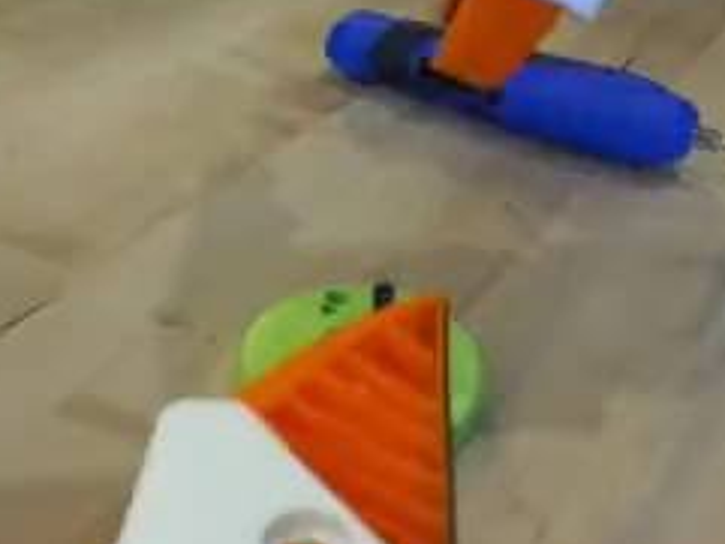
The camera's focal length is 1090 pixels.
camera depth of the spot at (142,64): 24.2 inches
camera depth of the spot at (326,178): 21.1 inches
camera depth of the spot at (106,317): 17.2 inches
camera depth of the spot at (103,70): 23.7 inches
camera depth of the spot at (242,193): 20.3 inches
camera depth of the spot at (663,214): 21.3 inches
